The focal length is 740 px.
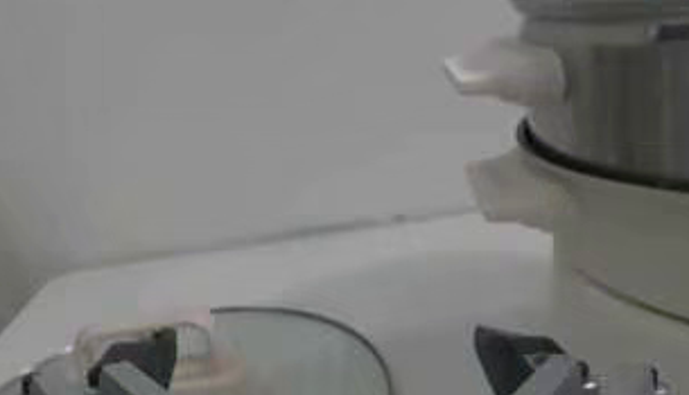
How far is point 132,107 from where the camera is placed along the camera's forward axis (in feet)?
2.309

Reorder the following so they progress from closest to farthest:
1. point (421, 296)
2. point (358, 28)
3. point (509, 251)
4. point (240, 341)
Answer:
point (240, 341) → point (421, 296) → point (509, 251) → point (358, 28)

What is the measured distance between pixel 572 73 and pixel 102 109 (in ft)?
1.674

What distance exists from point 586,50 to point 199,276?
46.1cm

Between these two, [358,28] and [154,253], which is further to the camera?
[154,253]

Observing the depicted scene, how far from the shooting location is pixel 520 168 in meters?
0.366

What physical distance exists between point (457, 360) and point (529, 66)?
227mm

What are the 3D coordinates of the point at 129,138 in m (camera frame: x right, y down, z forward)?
(-0.211, -0.058, 0.714)

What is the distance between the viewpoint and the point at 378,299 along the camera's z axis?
586mm

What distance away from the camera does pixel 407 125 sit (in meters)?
0.718

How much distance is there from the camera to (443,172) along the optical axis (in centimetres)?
73.3

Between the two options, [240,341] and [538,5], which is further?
[240,341]

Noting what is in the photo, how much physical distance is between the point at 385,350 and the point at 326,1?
332mm

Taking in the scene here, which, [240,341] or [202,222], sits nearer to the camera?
[240,341]

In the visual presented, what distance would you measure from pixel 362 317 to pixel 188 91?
0.286 metres

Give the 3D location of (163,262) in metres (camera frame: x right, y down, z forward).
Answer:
(-0.179, 0.064, 0.725)

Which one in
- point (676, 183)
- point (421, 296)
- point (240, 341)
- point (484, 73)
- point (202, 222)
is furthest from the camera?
point (202, 222)

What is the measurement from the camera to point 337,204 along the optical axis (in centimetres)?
74.1

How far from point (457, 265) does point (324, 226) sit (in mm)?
168

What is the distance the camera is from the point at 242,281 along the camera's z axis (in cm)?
65.6

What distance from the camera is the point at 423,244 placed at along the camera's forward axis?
681 mm

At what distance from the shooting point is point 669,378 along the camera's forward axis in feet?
1.035

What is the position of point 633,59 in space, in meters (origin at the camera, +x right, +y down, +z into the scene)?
(0.108, -0.052, 0.285)
